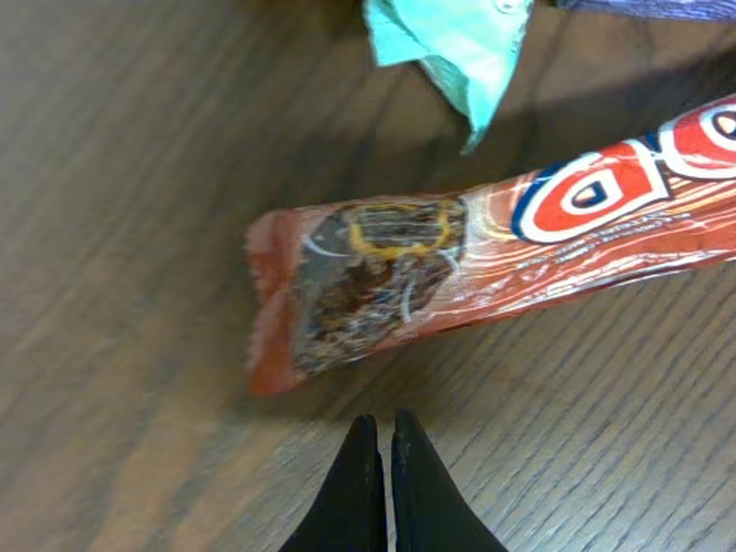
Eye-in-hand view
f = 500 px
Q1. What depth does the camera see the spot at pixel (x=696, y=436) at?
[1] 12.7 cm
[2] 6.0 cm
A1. 1

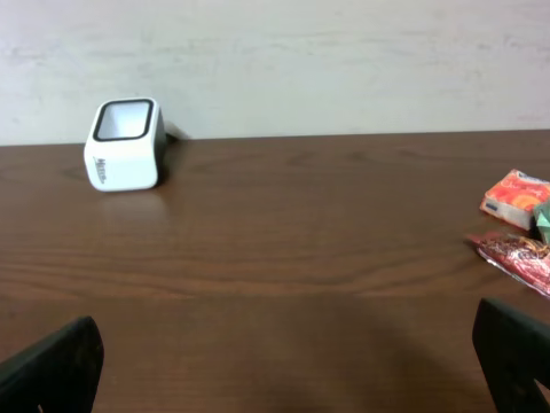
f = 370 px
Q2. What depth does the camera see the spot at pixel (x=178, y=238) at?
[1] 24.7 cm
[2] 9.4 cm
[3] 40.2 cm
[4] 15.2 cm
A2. 3

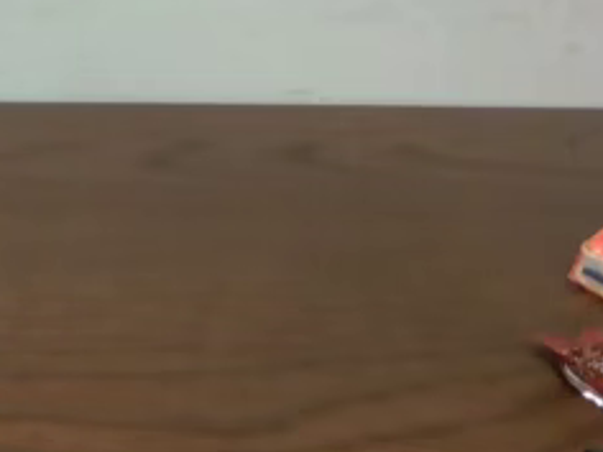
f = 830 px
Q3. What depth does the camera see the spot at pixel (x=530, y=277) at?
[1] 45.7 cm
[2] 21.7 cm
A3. 1

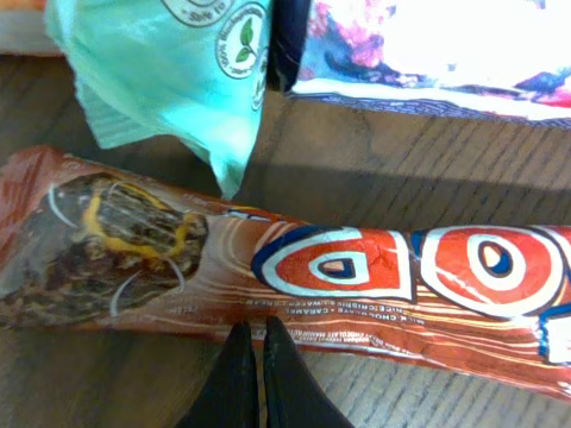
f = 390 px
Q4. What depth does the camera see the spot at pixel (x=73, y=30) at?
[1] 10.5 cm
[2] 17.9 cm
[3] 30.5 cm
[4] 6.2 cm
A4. 4

